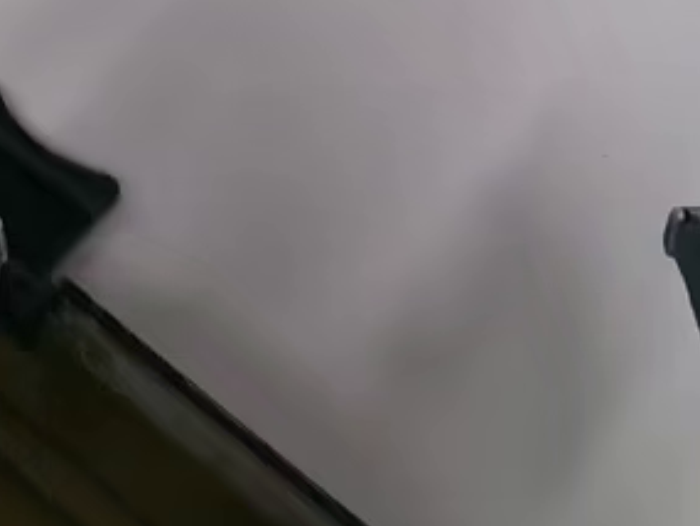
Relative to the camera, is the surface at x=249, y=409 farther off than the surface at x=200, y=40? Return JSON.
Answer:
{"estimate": false}
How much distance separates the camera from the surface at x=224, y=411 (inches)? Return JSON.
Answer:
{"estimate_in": 5.6}
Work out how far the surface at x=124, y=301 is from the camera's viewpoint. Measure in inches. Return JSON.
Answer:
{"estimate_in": 5.8}
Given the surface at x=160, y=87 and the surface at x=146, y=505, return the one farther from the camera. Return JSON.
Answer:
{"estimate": "surface at x=160, y=87"}
